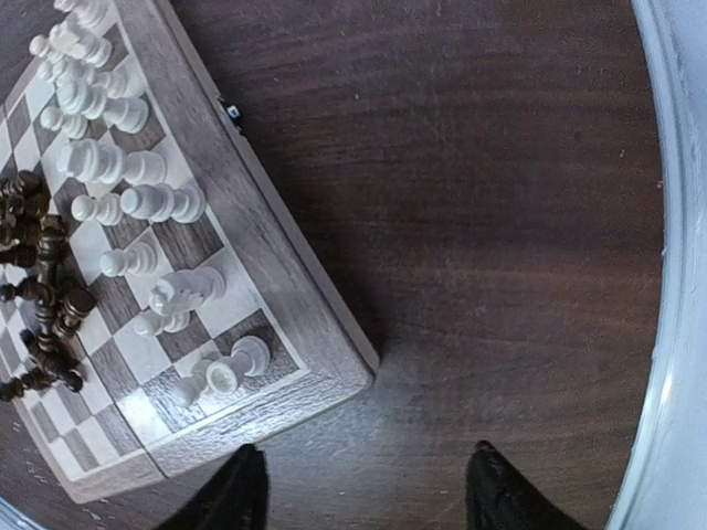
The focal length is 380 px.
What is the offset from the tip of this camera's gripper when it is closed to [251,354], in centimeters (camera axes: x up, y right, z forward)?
(1.7, -4.6, 5.4)

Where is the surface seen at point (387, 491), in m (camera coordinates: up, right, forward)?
(-0.127, 0.016, 0.181)

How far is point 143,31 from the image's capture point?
153 millimetres

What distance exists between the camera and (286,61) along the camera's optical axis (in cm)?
16.7

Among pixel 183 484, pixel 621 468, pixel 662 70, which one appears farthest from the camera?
pixel 183 484

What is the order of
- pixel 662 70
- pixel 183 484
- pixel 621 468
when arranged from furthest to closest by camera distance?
1. pixel 183 484
2. pixel 621 468
3. pixel 662 70

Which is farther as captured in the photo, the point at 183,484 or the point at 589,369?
the point at 183,484

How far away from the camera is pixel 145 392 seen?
0.555ft

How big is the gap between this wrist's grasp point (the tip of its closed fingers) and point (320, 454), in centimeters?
10.7

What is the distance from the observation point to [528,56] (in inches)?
5.86

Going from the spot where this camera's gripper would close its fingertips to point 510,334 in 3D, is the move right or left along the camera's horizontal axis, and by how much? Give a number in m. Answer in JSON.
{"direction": "right", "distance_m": 0.069}

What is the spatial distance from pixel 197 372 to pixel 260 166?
98mm

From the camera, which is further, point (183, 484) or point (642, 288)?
point (183, 484)

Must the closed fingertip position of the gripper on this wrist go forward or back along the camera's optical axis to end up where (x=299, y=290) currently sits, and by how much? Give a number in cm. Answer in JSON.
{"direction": "forward", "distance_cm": 5.8}

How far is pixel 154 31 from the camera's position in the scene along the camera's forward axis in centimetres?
15.2

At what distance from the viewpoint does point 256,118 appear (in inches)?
6.78

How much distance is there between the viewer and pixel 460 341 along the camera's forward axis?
0.167 m

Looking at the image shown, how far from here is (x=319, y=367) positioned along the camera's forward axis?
15.3 cm

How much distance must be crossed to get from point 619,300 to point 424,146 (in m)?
0.121

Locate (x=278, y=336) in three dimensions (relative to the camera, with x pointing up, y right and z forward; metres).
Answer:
(-0.031, -0.034, 0.154)

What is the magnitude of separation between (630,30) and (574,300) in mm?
149

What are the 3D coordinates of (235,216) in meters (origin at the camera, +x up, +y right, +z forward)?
(0.019, -0.052, 0.151)

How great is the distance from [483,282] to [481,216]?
0.029m

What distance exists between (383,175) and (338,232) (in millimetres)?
33

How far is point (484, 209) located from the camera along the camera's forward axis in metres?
0.160
